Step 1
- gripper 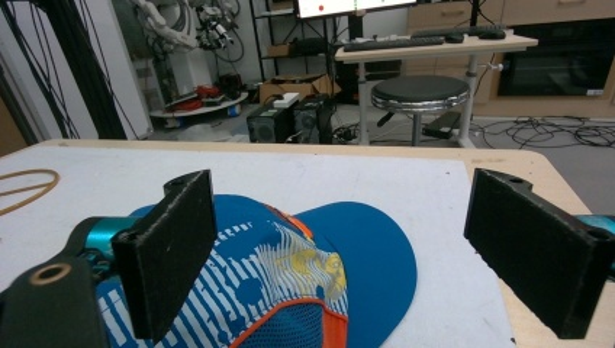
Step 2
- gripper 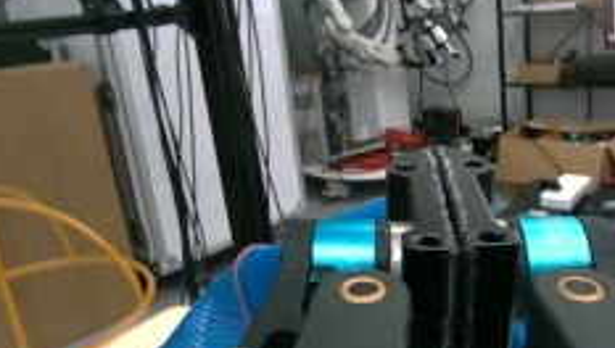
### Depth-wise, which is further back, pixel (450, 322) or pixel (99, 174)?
Pixel (99, 174)

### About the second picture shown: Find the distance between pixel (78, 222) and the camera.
198.1 cm

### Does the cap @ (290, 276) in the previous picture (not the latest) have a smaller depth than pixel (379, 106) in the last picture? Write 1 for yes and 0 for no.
1

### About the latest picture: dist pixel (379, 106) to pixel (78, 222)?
172.3 cm

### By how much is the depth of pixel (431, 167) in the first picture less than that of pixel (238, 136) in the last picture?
106.5 cm

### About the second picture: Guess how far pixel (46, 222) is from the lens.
191.8 cm

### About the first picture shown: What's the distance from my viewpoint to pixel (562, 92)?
222.1 cm

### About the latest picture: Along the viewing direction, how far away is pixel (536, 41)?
320.8 cm

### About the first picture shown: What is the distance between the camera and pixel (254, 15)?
297.0 cm

